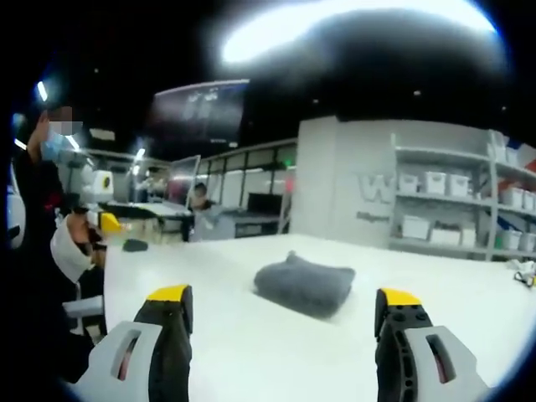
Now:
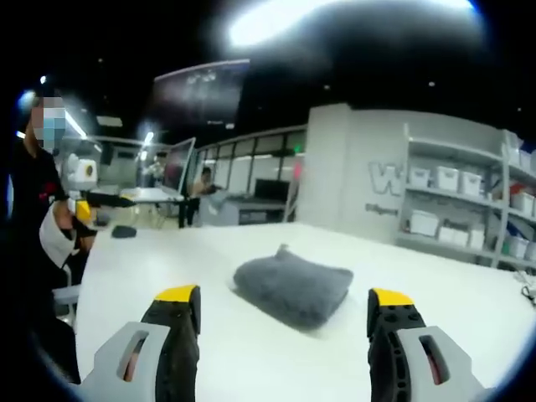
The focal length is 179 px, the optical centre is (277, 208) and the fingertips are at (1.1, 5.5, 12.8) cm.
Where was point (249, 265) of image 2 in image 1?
[266, 269]
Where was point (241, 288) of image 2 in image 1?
[261, 289]
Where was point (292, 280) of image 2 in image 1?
[305, 279]
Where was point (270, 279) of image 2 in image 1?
[286, 279]
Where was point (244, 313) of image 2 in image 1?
[265, 311]
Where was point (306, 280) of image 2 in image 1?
[317, 278]
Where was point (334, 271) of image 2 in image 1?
[339, 270]
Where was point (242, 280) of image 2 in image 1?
[261, 282]
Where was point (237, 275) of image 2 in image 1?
[257, 278]
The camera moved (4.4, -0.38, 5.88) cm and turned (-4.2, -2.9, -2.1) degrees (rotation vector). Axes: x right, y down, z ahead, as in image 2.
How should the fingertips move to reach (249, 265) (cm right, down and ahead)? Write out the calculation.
Same point in image 1: (266, 269)
Lens distortion: small
Corrected for the turn = (266, 269) rotated by (4.2, 2.9, 2.1) degrees = (273, 254)
Disparity in x = 273 - 249 = 24 px
Pixels from centre = 273 - 277 = -4 px
Depth = (focal length * move right - pixels from centre * move ahead) / disparity = (179 * 4.4 - (-4) * 5.88) / 24 = (787.6 - (-23.52)) / 24 = 811.12 / 24 = 33.8 cm
Right of the camera ~ -5.5 cm
Down from the camera ~ 11.2 cm
From the fingertips = (right, down, depth) - fingertips = (-5.5, 11.2, 33.8) - (1.1, 5.5, 12.8) = (-6.6, 5.7, 21.0) cm
Between the fingers? no
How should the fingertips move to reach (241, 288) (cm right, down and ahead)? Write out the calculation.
Same point in image 1: (261, 289)
Lens distortion: small
Corrected for the turn = (261, 289) rotated by (4.2, 2.9, 2.1) degrees = (268, 273)
Disparity in x = 268 - 241 = 27 px
Pixels from centre = 268 - 277 = -9 px
Depth = (focal length * move right - pixels from centre * move ahead) / disparity = (179 * 4.4 - (-9) * 5.88) / 27 = (787.6 - (-52.92)) / 27 = 840.52 / 27 = 31.1 cm
Right of the camera ~ -6.9 cm
Down from the camera ~ 15.3 cm
From the fingertips = (right, down, depth) - fingertips = (-6.9, 15.3, 31.1) - (1.1, 5.5, 12.8) = (-8.0, 9.8, 18.3) cm
Between the fingers? no
